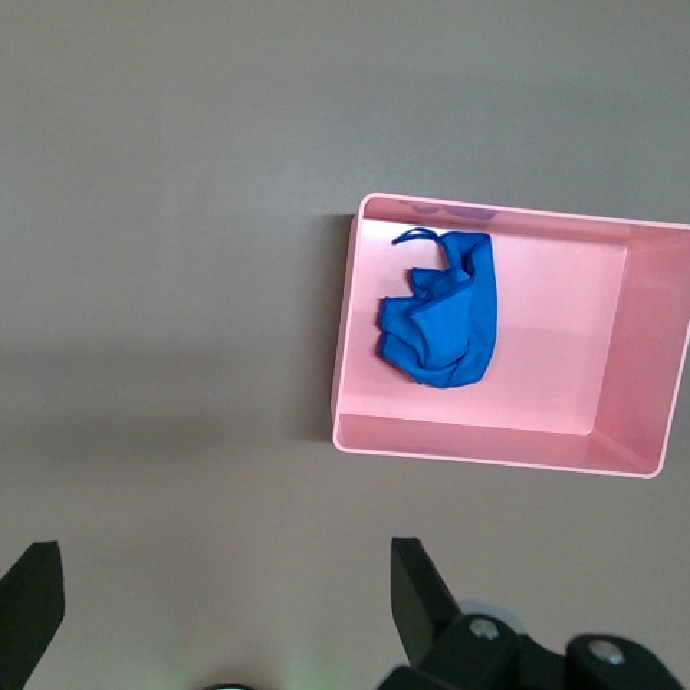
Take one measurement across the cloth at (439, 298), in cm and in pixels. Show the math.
Physical size: about 16.0 cm
Edge pixels: (432, 384), (446, 233)
Size in pixels = sqrt((446 - 432)^2 + (384 - 233)^2) = 152 px
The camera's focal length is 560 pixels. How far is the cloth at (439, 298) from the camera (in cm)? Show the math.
Depth = focal length * physical size / size in pixels = 560 * 16.0 / 152 = 58.9 cm
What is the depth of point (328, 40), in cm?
56.7
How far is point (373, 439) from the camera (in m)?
0.564
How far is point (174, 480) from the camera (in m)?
0.643
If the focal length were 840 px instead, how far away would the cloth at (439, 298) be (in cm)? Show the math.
Depth = focal length * physical size / size in pixels = 840 * 16.0 / 152 = 88.4 cm
